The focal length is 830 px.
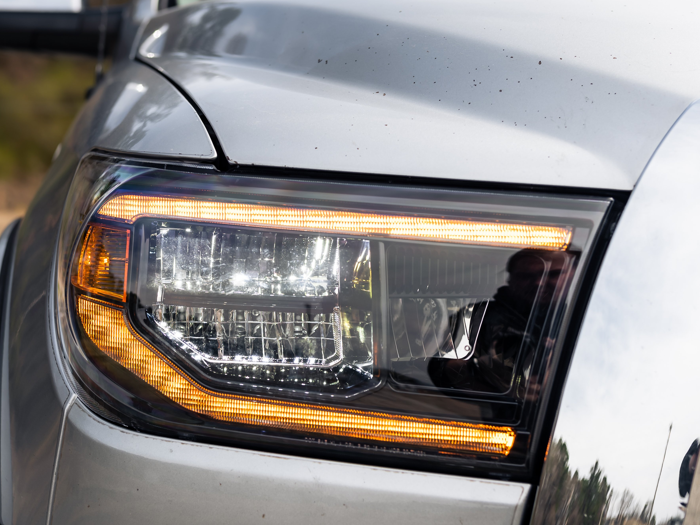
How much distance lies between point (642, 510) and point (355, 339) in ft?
1.04

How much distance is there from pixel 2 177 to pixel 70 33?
3180 cm

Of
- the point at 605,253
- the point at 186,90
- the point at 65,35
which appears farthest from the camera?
the point at 65,35

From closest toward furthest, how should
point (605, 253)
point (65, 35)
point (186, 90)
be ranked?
point (605, 253), point (186, 90), point (65, 35)

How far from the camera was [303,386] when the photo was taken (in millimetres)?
865

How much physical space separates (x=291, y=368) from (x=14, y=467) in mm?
335

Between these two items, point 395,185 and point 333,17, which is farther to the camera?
point 333,17

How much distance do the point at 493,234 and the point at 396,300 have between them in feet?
0.39

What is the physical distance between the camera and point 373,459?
843mm

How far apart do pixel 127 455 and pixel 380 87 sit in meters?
0.50

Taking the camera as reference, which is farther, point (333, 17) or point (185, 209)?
point (333, 17)

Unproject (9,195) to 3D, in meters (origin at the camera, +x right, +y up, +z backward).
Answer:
(-12.08, 2.39, -28.69)

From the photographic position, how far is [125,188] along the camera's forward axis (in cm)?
89

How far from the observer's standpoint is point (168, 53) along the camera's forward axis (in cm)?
124

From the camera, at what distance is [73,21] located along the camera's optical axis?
208cm

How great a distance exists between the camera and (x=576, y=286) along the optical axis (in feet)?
2.74

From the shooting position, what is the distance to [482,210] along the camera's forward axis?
863 mm

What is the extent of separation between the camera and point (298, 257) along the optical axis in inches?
34.2

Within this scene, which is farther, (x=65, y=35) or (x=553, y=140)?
(x=65, y=35)

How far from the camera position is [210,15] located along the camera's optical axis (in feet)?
4.14

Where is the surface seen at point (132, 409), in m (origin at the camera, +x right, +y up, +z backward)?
(-0.23, -0.16, -0.86)

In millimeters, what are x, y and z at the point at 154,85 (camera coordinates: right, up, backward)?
(-258, 233, -1087)

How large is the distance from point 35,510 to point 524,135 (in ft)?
2.14
